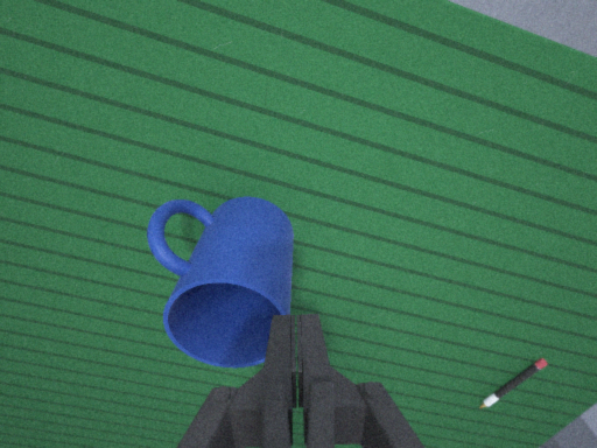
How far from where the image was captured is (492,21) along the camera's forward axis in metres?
0.21

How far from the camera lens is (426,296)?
0.33m

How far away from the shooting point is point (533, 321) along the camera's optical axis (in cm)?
34.1

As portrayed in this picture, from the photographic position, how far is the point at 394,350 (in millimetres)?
367

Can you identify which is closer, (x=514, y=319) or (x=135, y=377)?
(x=514, y=319)

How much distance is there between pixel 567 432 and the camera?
141.5 cm

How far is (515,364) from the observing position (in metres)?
0.38

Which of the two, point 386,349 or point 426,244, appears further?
point 386,349

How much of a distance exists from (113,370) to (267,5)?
0.42 metres

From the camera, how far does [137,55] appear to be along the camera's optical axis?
0.721 feet

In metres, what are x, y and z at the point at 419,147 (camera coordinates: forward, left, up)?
(0.249, -0.093, 0.059)

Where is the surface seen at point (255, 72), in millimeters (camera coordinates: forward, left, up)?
(224, 30, 105)

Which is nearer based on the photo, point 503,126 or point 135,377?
point 503,126

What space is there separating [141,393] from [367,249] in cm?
34.8

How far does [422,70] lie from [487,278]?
20.7 centimetres

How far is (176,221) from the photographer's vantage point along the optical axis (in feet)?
0.94

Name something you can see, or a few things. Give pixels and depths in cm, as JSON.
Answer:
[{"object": "pen", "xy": [514, 382], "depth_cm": 38.3}, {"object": "mug", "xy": [226, 256], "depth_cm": 19.9}]

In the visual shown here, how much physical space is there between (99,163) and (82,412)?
0.38 meters
